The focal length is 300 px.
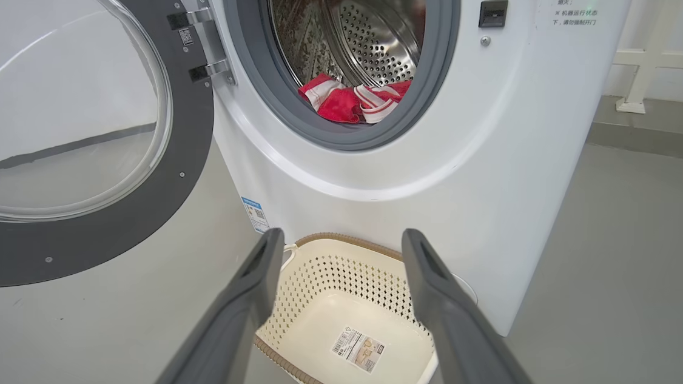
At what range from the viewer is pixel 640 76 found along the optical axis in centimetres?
81.3

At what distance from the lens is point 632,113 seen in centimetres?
85.7

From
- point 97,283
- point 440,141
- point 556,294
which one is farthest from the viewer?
point 97,283

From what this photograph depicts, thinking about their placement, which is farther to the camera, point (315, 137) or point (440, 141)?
point (315, 137)

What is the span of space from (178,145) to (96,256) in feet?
0.656

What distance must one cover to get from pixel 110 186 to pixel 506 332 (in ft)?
2.064

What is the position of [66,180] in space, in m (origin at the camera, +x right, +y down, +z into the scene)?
(-0.373, -0.015, 0.380)

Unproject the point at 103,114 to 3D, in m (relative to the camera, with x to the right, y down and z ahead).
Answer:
(-0.337, -0.109, 0.399)

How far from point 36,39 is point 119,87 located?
3.86 inches

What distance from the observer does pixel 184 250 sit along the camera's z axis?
0.767 meters

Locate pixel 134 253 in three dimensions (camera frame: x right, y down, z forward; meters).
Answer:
(-0.563, 0.169, 0.780)

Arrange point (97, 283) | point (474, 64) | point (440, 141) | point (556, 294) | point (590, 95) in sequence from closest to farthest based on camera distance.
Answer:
point (590, 95), point (474, 64), point (440, 141), point (556, 294), point (97, 283)

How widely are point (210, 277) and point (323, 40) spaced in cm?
60.3

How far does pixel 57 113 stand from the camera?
1.201 ft

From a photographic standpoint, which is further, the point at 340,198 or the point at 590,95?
the point at 340,198

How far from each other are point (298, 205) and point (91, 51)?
38.5cm

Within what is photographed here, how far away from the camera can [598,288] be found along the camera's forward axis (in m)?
0.528

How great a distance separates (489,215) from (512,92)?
146 mm

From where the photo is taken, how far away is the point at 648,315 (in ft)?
1.563

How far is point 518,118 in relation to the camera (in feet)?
0.915

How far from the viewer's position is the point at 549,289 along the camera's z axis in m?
0.541

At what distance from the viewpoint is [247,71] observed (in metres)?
0.471

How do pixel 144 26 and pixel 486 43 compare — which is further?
pixel 144 26
